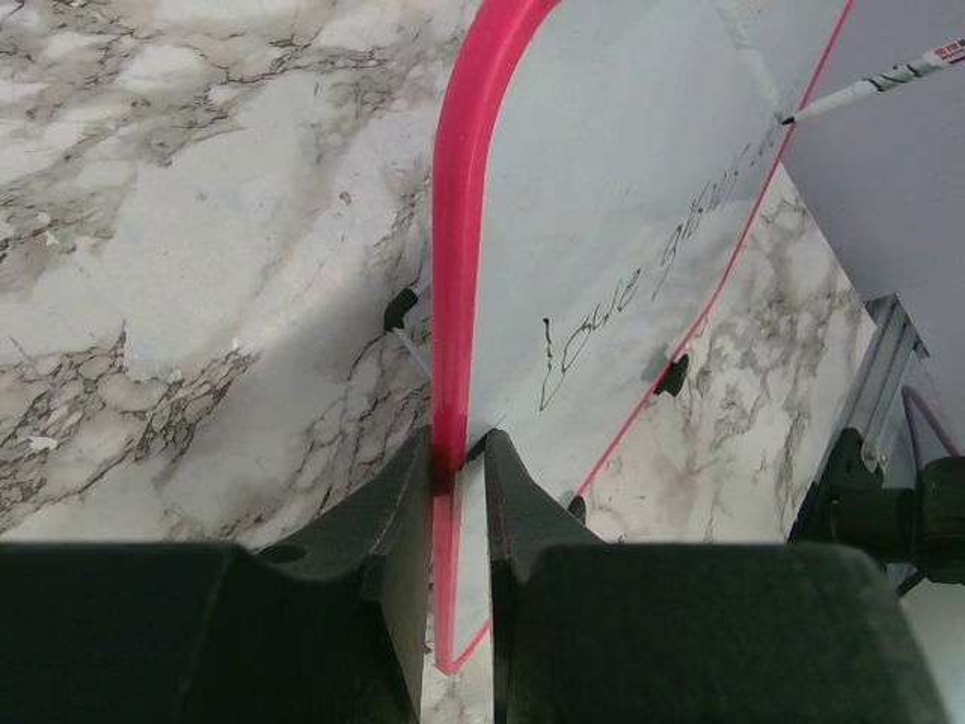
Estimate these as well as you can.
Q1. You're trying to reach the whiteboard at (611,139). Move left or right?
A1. Right.

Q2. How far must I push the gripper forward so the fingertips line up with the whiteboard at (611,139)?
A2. ~32 mm.

